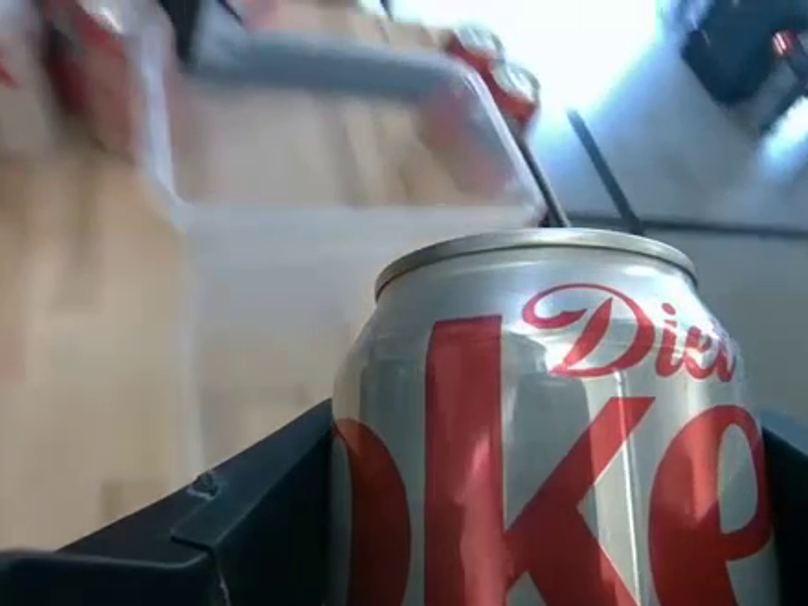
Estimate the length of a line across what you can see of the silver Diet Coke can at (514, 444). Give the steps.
Real size ≈ 6.0 cm
Opposite edges: (335, 444), (761, 444)
Size in pixels = 761 - 335 = 426 px
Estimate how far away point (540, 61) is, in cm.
262.3
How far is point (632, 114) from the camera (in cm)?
264.8
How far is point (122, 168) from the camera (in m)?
0.500
